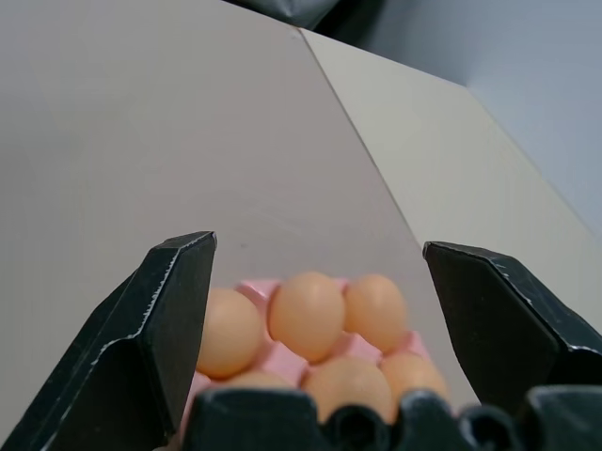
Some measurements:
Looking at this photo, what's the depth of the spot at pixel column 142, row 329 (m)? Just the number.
0.058
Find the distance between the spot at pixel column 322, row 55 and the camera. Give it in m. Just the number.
0.532
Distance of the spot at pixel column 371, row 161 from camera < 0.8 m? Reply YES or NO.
YES.
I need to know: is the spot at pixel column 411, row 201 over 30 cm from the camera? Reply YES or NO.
YES.
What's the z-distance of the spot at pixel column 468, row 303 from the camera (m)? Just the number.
0.080
